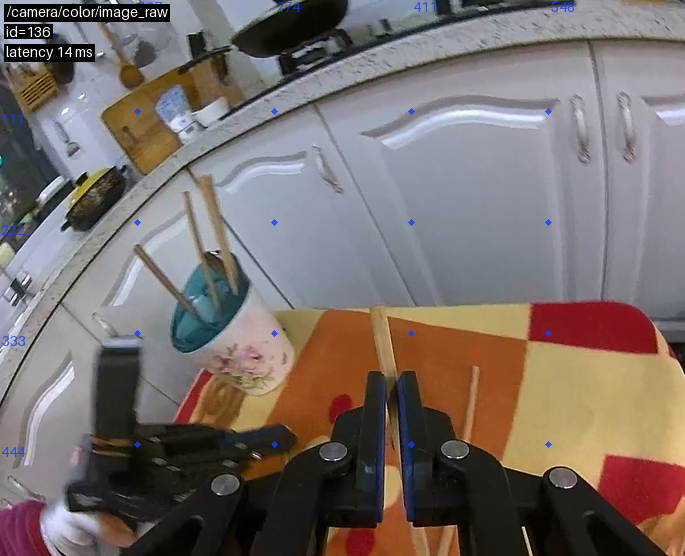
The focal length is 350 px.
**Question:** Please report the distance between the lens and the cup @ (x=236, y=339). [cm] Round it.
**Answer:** 34 cm

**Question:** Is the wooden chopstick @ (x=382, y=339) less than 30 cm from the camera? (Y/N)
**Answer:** Y

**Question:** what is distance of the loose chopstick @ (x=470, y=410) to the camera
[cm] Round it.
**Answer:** 27 cm

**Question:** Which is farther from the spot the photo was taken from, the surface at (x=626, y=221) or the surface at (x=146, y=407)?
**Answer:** the surface at (x=146, y=407)

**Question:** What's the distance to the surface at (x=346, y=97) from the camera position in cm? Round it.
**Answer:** 51 cm

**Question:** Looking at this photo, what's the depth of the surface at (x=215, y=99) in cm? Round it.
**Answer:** 100 cm

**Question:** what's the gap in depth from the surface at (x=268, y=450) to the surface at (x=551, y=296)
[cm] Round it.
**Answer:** 39 cm

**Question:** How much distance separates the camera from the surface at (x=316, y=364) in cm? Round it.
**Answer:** 40 cm

